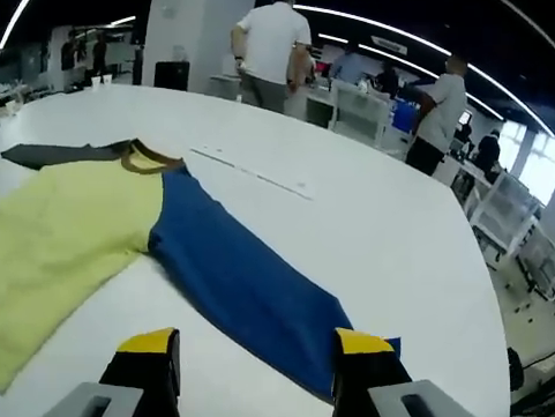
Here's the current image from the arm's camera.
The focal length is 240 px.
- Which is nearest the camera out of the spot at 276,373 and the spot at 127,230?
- That's the spot at 276,373.
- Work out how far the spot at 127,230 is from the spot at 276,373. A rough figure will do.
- About 23 cm.
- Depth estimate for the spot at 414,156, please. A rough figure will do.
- Depth: 165 cm.
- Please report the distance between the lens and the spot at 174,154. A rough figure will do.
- Roughly 47 cm.
